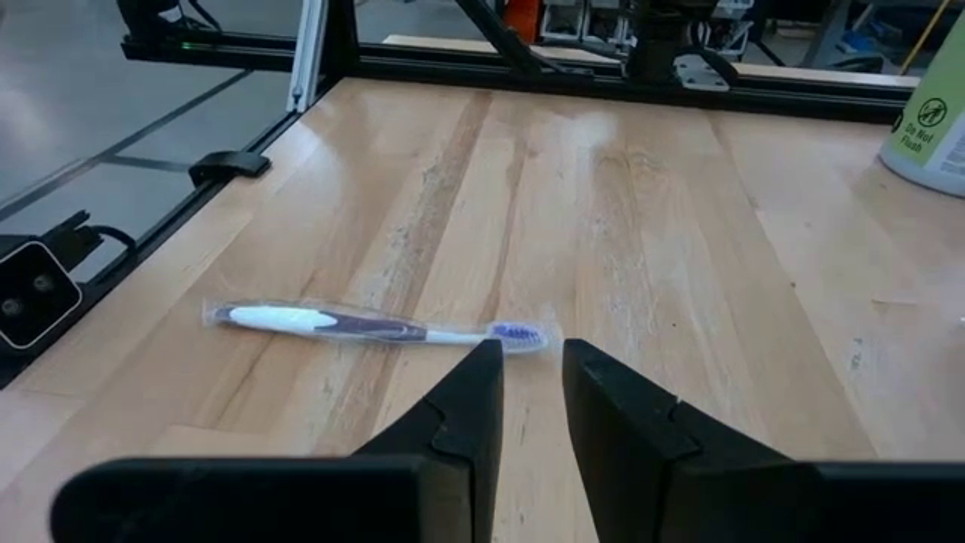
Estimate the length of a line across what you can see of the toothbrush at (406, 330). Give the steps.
Real size ≈ 18.7 cm
Edge pixels: (214, 315), (548, 341)
Apparent size = √((548 - 214)² + (341 - 315)²) = 335 px
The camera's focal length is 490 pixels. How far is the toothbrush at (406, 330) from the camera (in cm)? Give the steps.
Depth = focal length · real size / apparent size = 490 · 18.7 / 335 = 27.4 cm
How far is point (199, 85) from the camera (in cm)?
263.2
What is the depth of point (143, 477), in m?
0.035
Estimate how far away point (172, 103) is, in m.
2.423
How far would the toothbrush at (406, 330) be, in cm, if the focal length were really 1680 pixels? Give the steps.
Depth = focal length · real size / apparent size = 1680 · 18.7 / 335 = 93.8 cm
